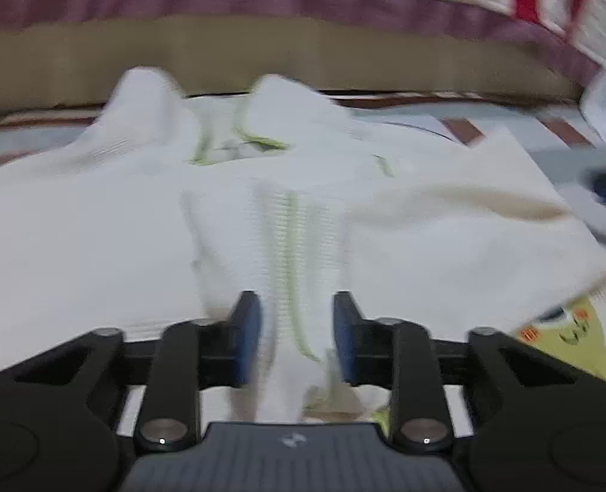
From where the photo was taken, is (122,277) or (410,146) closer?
(122,277)

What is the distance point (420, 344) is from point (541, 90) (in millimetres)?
623

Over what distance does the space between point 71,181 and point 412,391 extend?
11.02 inches

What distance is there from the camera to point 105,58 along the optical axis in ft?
1.135

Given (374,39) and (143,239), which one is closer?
(143,239)

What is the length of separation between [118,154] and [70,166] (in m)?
0.037

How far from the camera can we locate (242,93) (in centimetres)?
42.4

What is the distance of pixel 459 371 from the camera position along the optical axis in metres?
0.097

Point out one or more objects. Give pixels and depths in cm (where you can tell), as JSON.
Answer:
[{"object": "white knit garment", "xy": [19, 260], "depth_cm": 22.9}, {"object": "tan band", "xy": [228, 52]}]

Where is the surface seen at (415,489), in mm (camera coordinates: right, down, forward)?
(15, 33, 52)

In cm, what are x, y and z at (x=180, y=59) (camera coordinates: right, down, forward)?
(-11.4, -17.1, 37.5)

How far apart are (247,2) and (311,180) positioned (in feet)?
0.595

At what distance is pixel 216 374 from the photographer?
100mm

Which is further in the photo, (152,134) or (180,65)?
(180,65)

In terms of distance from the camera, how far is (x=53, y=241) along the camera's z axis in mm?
244

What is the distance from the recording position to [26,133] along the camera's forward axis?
1.063 feet

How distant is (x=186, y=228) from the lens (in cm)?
26.4

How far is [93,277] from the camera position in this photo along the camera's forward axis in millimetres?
232
